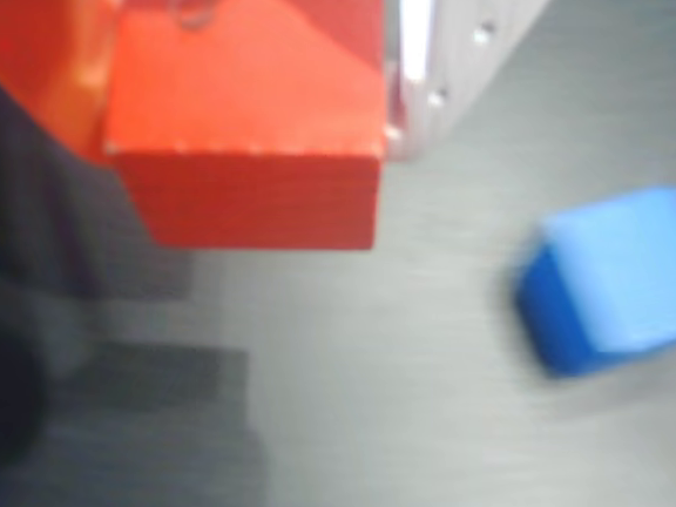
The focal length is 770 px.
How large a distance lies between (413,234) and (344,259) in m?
0.01

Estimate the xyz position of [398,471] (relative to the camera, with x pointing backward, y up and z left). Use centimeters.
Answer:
(-12.1, -3.5, -1.0)

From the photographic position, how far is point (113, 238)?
139 mm

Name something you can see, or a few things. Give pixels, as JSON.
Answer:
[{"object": "red cube", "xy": [244, 130]}]

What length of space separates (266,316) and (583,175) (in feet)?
0.21

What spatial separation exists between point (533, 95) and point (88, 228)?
8.6cm

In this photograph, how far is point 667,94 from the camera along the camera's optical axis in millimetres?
144

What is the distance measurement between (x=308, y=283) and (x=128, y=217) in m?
0.04

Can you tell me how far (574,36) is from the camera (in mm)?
148

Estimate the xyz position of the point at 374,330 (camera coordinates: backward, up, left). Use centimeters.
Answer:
(-13.0, -1.3, -0.6)

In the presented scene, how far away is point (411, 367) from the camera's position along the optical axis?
0.13m

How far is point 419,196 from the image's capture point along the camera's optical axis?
5.44 inches

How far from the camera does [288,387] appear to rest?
12.7 cm

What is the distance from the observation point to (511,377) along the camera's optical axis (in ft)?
0.41

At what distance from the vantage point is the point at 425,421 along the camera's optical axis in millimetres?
124
